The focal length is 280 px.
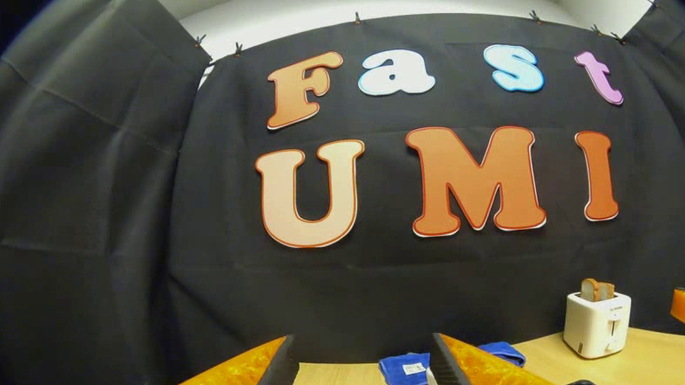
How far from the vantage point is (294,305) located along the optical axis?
0.629 meters

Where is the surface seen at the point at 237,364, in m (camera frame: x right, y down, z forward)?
(-0.051, 0.088, 0.098)

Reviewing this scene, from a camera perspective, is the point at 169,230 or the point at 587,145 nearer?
the point at 587,145

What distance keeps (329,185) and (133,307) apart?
25.78 inches

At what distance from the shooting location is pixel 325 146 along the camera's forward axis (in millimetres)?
693

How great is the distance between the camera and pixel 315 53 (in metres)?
0.834

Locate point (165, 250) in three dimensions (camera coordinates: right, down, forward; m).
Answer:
(-0.555, 0.184, 0.719)

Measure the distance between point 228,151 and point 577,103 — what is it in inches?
43.00

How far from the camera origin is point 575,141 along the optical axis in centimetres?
57.3

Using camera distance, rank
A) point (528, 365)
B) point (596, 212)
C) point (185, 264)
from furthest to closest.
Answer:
point (185, 264)
point (596, 212)
point (528, 365)

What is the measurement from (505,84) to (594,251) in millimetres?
594

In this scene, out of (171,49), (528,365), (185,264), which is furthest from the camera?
(171,49)

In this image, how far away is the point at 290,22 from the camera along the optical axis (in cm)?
98.7

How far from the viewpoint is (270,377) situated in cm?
8.9

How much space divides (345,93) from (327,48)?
25.7 centimetres

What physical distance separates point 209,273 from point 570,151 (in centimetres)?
108.6

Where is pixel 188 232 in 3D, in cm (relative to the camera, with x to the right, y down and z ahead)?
(-45.8, 12.2, 72.5)

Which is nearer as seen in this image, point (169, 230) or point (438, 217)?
point (438, 217)

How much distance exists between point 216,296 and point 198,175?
41.2 cm

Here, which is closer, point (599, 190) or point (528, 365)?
point (528, 365)

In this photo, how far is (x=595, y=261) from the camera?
1.621ft

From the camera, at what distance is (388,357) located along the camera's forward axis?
22.50 inches

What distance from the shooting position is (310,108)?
2.516ft
